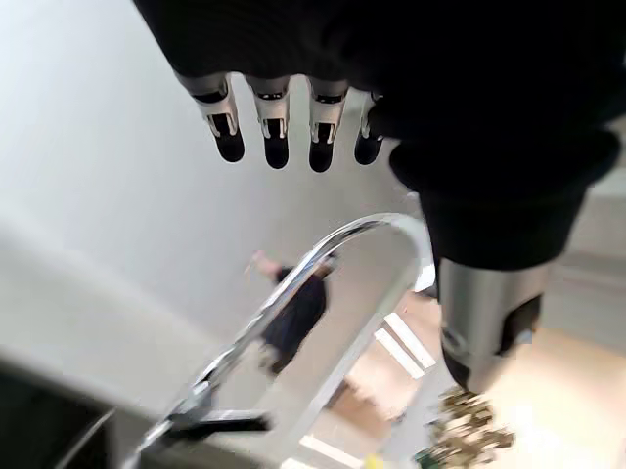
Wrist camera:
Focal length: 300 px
Pick the farther one: point (x=219, y=130) or point (x=547, y=272). Answer in a sentence. Point (x=219, y=130) is the farther one.
Estimate depth: point (x=265, y=30). Answer in centimetres. Tell me briefly. About 5.1cm.
Is point (x=176, y=55) less than 3.4cm out from the lens? (yes/no) No.
Need depth of point (x=533, y=308) from the camera. Answer in centimetres. Answer in a sentence. Point (x=533, y=308) sits about 6.3cm away.
Estimate the distance from the camera to point (x=529, y=302). Answer in centimetres. Answer in a sentence. It's roughly 6.1cm from the lens.
Point (x=212, y=63) — depth (centimetres)? Tell me briefly. 6.1cm, roughly.
